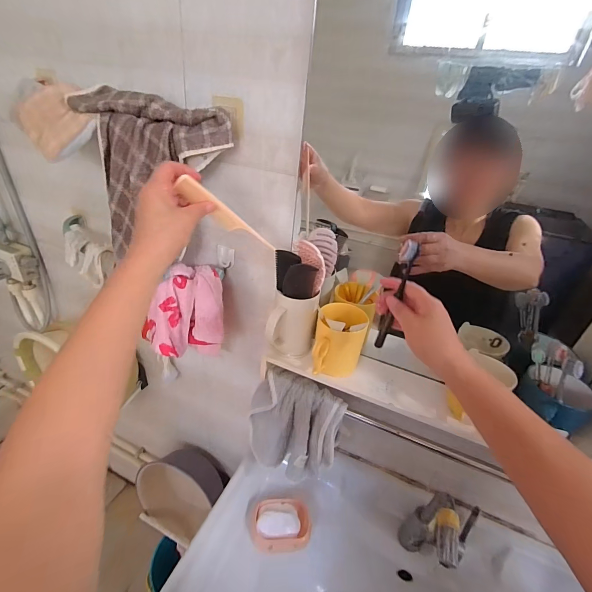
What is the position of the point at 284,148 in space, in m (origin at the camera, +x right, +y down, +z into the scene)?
(-0.019, -0.234, 0.507)

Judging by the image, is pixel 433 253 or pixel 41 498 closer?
pixel 41 498

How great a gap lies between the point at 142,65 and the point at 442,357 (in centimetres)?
64.1

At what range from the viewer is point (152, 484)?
1036 millimetres

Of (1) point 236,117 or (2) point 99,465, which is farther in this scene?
(1) point 236,117

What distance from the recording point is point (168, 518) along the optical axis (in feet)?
3.459

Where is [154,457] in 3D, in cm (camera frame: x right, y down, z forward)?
(-55.6, 63.1, 125.6)

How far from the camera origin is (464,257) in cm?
62.0

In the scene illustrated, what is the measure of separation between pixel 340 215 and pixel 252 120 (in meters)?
0.432

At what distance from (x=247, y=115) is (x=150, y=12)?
21.8 cm

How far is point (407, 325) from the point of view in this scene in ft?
1.240

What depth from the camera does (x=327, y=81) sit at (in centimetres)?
246.7

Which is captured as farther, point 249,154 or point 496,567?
point 496,567

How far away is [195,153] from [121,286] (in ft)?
0.955

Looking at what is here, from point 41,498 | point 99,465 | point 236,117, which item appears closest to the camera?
point 41,498

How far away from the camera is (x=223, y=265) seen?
0.655m

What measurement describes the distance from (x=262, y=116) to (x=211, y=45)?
0.129 metres

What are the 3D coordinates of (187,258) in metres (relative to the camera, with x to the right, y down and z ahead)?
(-0.224, -0.077, 0.659)

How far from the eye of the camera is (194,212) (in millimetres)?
376

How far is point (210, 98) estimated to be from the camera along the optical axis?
0.521 metres

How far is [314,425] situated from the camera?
0.615 meters

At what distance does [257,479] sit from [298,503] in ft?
0.359

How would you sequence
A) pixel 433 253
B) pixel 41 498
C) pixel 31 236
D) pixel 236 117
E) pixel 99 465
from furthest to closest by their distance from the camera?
pixel 31 236 → pixel 433 253 → pixel 236 117 → pixel 99 465 → pixel 41 498
